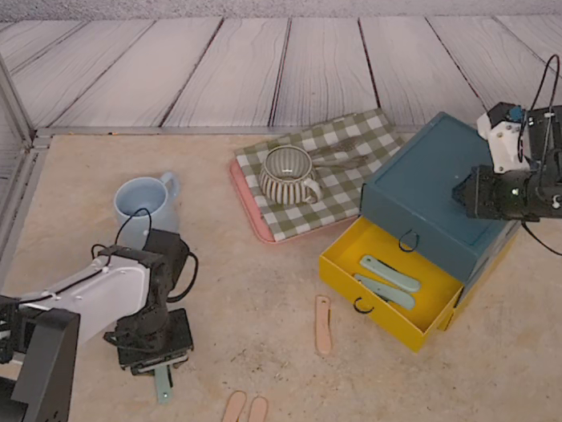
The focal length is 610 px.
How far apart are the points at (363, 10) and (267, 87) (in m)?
0.244
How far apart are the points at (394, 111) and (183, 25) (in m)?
0.457
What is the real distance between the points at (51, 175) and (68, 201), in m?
0.088
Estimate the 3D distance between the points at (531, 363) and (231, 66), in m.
0.722
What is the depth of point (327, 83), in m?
1.192
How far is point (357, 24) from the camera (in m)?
1.096
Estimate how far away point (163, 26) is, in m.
1.090
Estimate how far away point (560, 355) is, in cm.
92.7
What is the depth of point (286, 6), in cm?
106.3
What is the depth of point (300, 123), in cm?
127.2
